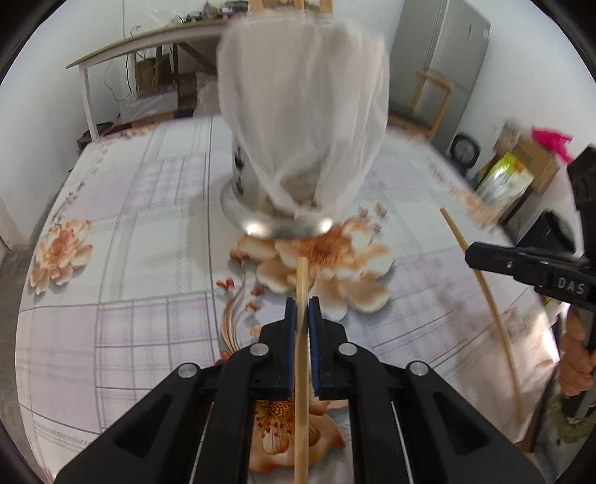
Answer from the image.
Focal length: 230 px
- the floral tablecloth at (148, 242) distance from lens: 17 centimeters
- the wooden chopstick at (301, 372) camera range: 11 centimeters
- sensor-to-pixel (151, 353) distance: 11 centimeters
